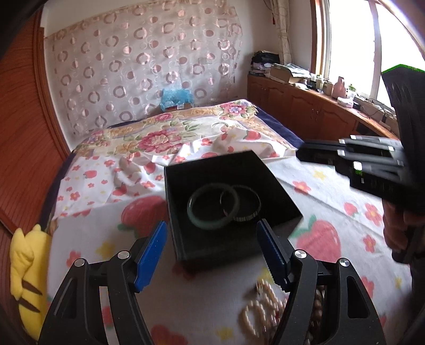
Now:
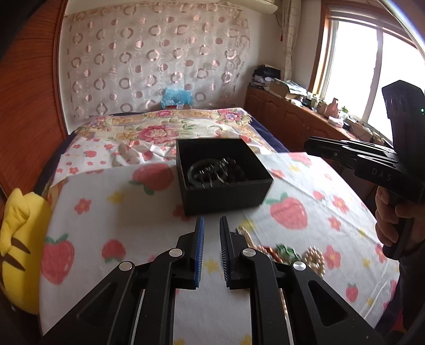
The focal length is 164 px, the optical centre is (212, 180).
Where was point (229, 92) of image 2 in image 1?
[230, 84]
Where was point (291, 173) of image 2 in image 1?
[317, 183]
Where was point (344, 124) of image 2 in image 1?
[354, 103]
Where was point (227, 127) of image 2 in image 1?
[233, 122]
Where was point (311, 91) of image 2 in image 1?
[314, 71]
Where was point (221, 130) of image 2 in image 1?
[226, 126]
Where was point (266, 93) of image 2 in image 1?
[268, 80]
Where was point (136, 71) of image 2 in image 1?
[129, 78]
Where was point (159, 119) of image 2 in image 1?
[159, 123]
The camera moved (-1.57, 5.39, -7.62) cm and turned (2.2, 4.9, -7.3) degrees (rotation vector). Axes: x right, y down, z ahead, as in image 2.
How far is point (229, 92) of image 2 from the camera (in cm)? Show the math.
Same point in image 1: (230, 84)
Lens distortion: too large to triangulate
Estimated depth ≈ 198.1 cm
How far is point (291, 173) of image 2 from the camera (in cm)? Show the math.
Same point in image 1: (317, 183)
Lens distortion: too large to triangulate
Estimated depth ≈ 34.7 cm
